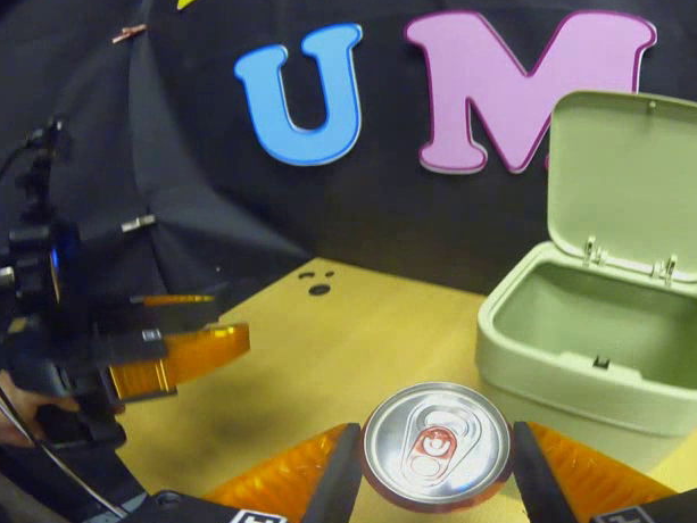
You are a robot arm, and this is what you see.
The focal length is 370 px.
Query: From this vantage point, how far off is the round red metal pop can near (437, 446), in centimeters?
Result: 10.6 centimeters.
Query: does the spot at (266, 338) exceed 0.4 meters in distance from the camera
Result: Yes.
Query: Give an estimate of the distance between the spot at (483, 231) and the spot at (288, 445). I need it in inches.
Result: 19.8 inches.
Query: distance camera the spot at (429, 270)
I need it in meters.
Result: 0.776 meters.
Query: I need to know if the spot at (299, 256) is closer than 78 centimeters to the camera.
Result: No.
